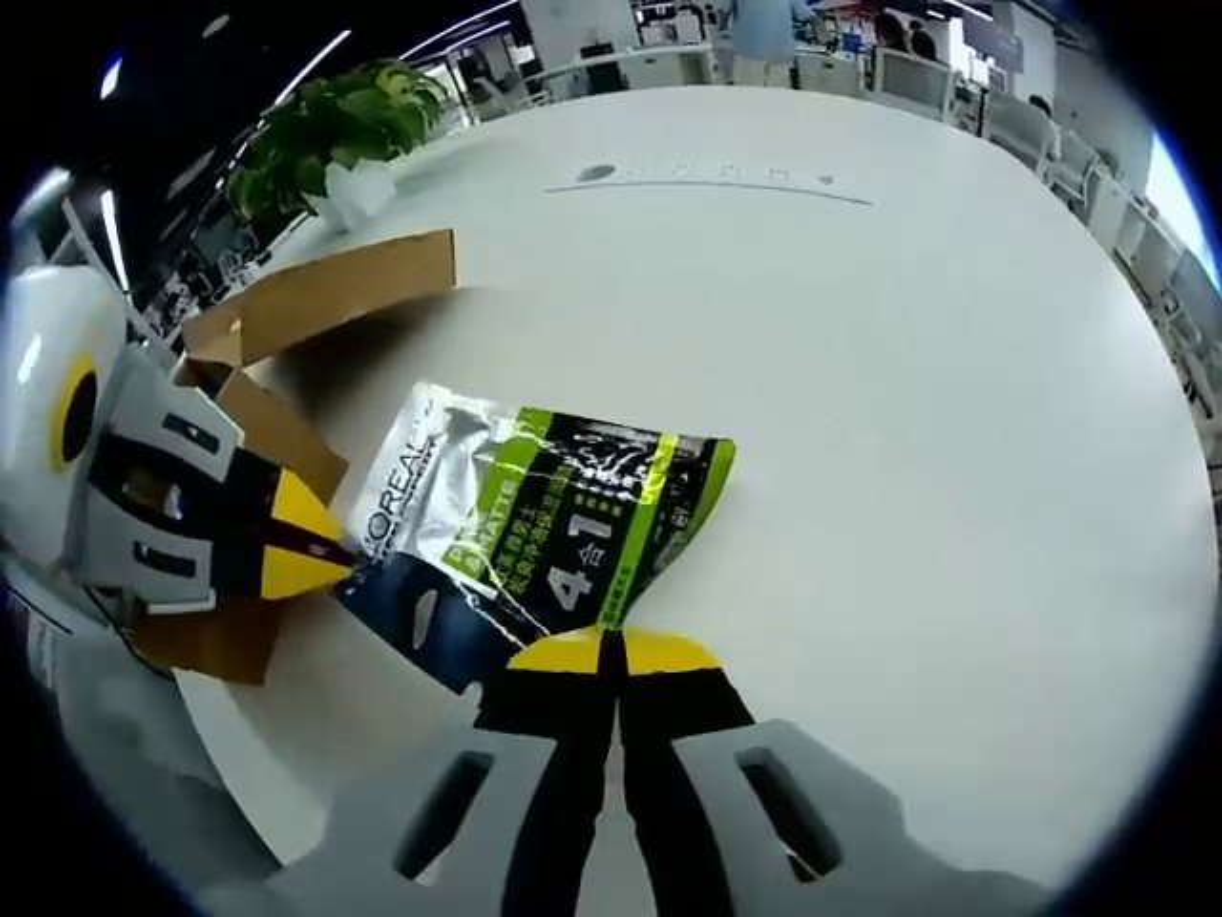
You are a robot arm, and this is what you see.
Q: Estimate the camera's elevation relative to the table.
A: 13.4 centimeters
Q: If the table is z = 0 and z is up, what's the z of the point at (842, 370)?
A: 0.0 centimeters
